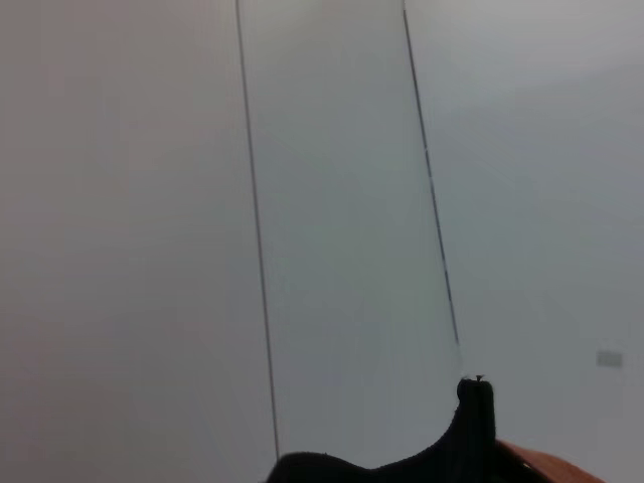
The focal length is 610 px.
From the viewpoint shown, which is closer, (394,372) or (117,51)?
(117,51)

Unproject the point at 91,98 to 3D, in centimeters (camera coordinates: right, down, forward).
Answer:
(-18.3, -12.0, 50.6)

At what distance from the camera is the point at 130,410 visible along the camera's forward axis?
1.565ft

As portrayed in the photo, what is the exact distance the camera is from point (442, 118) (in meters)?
0.978

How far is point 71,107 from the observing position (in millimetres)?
491

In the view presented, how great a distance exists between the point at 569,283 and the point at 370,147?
0.323 metres

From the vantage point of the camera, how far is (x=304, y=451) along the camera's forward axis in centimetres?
60.4

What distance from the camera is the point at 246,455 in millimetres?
551

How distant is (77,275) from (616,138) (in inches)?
27.63

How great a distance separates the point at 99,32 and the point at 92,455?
34.3 centimetres

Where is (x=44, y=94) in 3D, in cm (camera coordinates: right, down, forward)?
(-20.7, -11.5, 47.5)

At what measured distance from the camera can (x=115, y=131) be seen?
517mm

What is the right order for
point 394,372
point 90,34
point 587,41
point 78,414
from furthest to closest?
point 587,41, point 394,372, point 90,34, point 78,414

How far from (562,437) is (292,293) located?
42.1 centimetres

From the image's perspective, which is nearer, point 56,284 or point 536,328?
point 56,284

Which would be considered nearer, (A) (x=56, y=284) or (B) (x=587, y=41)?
(A) (x=56, y=284)

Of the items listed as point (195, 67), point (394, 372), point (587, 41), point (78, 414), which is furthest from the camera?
point (587, 41)

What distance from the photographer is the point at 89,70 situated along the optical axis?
0.510 m

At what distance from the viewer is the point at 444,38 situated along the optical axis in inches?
39.44

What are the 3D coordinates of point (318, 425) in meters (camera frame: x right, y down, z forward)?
(0.003, 0.186, 0.630)

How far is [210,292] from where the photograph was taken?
563 millimetres

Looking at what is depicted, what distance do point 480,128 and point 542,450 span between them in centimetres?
46.6

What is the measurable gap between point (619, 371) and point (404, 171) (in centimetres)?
39.1
